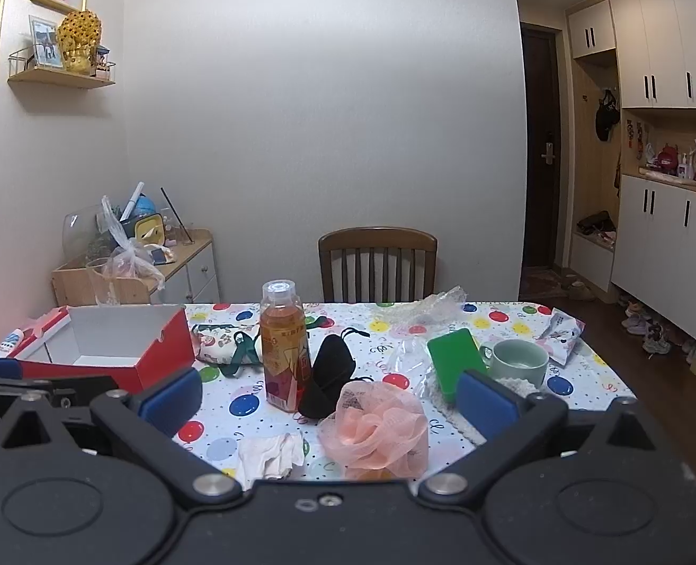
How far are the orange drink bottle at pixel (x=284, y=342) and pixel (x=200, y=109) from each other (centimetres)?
Looks like 118.4 centimetres.
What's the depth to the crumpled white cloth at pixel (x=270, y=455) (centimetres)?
Estimated at 42.3 centimetres.
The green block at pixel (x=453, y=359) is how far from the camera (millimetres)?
Roughly 531 millimetres.
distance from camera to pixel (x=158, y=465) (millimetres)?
The camera is 63 millimetres from pixel (x=158, y=465).
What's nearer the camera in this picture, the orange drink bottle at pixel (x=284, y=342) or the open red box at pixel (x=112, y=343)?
The orange drink bottle is nearer the lens.
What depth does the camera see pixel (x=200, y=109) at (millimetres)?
Looks like 1307 millimetres.
